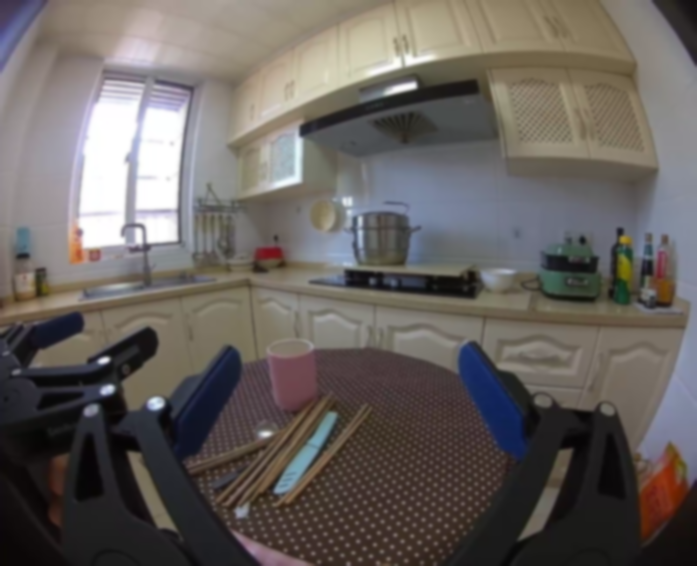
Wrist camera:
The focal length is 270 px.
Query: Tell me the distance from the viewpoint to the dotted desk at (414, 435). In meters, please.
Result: 0.332 m
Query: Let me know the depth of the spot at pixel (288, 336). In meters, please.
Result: 1.320 m
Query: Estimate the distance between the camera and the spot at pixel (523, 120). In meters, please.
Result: 0.808 m
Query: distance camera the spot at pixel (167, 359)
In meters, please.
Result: 1.021 m
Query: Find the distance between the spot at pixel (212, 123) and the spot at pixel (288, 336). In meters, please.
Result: 1.660 m
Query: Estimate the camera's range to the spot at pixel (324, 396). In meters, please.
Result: 0.427 m
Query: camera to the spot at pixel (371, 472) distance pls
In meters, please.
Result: 0.261 m
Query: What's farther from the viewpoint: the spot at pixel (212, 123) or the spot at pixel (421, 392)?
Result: the spot at pixel (212, 123)
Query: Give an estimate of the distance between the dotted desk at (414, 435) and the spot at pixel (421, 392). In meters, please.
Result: 0.128 m
